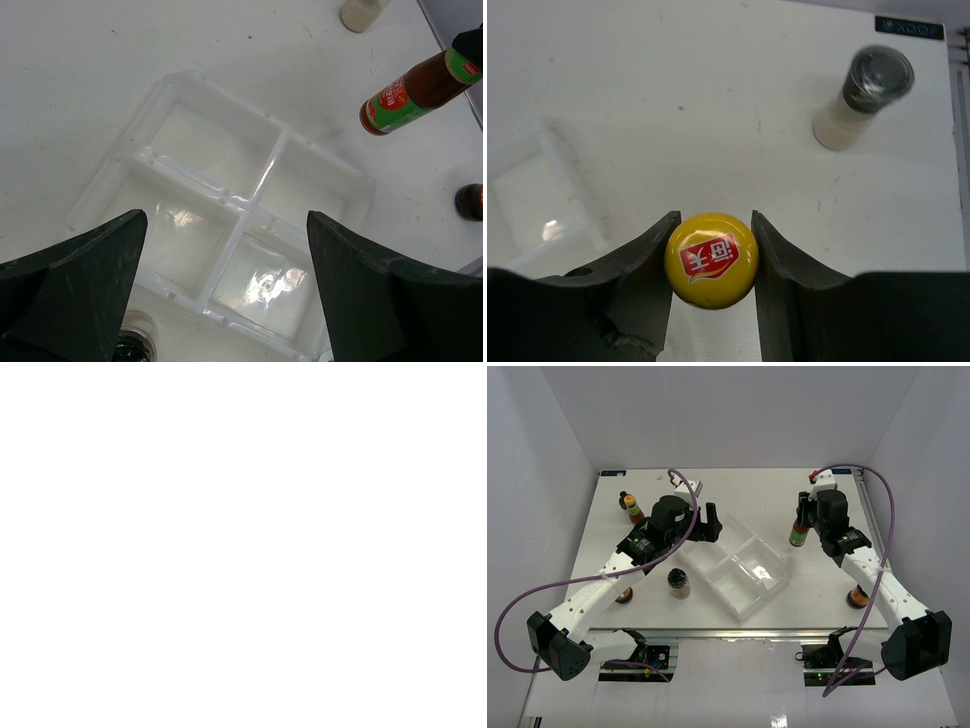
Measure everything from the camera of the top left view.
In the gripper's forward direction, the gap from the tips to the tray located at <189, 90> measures 10.2 inches.
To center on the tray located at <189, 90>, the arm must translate left.
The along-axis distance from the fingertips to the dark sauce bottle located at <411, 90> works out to 7.7 inches.
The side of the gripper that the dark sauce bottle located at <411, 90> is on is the right.
